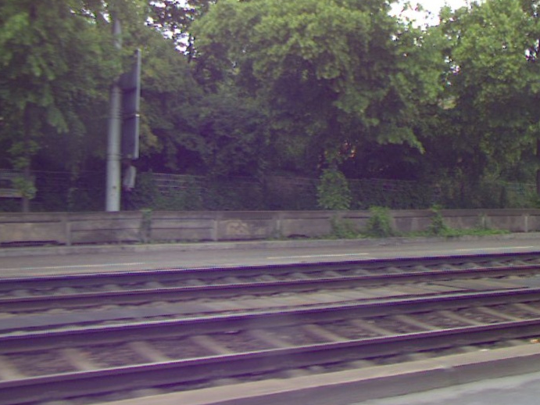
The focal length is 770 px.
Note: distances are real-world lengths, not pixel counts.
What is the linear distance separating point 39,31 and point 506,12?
1907 centimetres

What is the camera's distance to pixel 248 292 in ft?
31.5

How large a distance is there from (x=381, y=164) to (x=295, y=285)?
74.5ft

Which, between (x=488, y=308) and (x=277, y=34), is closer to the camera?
(x=488, y=308)

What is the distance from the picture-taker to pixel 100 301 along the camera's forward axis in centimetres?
882

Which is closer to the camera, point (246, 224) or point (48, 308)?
point (48, 308)

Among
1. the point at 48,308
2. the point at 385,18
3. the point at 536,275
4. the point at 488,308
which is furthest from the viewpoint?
the point at 385,18

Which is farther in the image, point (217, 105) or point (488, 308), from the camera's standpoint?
point (217, 105)

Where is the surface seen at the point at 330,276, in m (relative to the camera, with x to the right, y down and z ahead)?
(0.87, 1.02, 11.32)

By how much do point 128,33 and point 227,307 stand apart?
21017 mm

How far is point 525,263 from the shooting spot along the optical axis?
540 inches

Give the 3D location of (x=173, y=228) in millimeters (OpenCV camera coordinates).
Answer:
(-2653, 675, 20709)

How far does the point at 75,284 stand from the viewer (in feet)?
34.5

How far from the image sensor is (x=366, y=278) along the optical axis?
11.6m

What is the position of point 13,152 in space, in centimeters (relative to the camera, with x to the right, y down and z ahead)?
(-848, -158, 2483)

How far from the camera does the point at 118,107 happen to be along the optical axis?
21.5 metres

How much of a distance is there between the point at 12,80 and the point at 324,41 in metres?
9.07

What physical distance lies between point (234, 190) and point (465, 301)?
1899 centimetres

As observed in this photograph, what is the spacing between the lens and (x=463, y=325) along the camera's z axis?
742 centimetres

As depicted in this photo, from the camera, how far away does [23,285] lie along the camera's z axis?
10.0 metres

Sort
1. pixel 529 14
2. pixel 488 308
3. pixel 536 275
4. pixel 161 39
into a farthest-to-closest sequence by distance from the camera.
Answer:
pixel 529 14 > pixel 161 39 > pixel 536 275 > pixel 488 308

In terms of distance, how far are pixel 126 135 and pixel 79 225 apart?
11.1 feet

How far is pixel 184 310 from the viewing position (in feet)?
27.1
